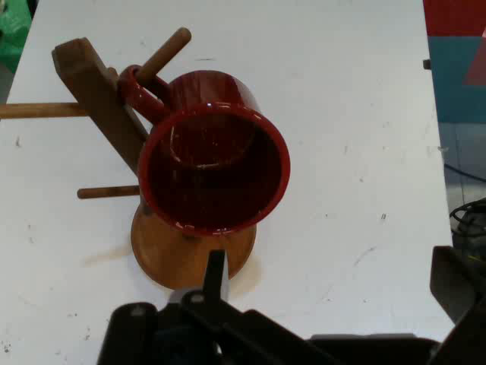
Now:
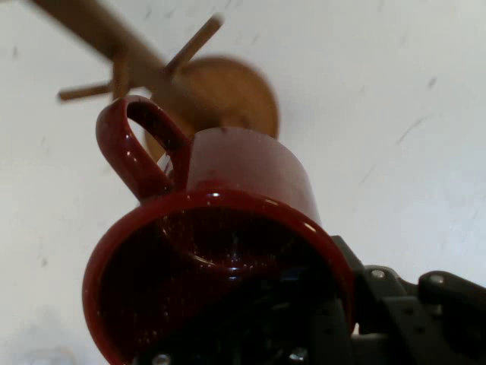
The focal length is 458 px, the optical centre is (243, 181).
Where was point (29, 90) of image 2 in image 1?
[23, 180]
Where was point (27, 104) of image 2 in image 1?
[19, 192]
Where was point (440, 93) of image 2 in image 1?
[391, 225]
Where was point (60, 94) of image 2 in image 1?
[79, 191]
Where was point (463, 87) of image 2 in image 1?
[410, 222]
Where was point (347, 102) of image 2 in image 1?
[315, 223]
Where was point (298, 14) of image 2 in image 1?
hidden
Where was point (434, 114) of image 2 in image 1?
[387, 242]
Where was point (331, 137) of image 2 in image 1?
[300, 251]
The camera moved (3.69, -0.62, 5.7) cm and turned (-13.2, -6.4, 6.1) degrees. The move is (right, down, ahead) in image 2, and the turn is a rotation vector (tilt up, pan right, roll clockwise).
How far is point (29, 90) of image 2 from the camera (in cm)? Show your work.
Match in image 1: (23, 180)
Lens distortion: small
Without the rotation = (23, 180) rotated by (13.2, 6.4, -6.1) degrees = (75, 96)
Parallax in x = 75 - 29 = 46 px
Pixels from centre = 75 - 243 = -168 px
Depth = (focal length * move right - pixels from centre * move ahead) / parallax = (458 * 3.69 - (-168) * 5.7) / 46 = (1690.02 - (-957.6)) / 46 = 2647.62 / 46 = 57.6 cm
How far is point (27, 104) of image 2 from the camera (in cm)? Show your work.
Match in image 1: (19, 192)
Lens distortion: small
Without the rotation = (19, 192) rotated by (13.2, 6.4, -6.1) degrees = (73, 108)
Parallax in x = 73 - 27 = 46 px
Pixels from centre = 73 - 243 = -170 px
Depth = (focal length * move right - pixels from centre * move ahead) / parallax = (458 * 3.69 - (-170) * 5.7) / 46 = (1690.02 - (-969)) / 46 = 2659.02 / 46 = 57.8 cm
